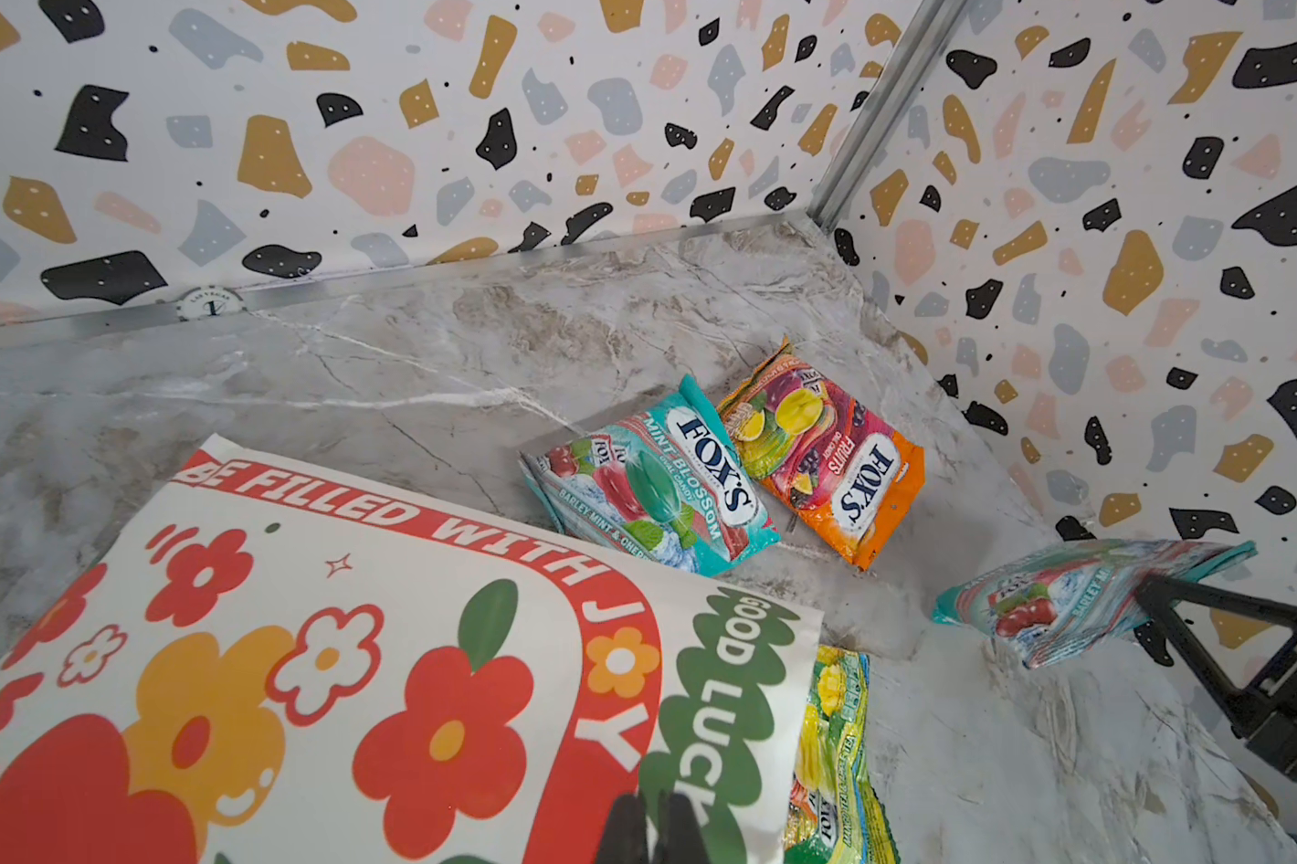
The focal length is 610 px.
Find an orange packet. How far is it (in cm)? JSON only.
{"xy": [820, 449], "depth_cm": 47.8}
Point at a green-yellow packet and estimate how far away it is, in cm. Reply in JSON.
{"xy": [838, 841], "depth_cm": 34.6}
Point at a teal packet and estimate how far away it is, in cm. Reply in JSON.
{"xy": [644, 488], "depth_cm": 40.7}
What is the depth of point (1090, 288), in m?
0.556
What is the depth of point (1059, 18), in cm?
51.5
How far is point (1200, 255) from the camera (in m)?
0.492
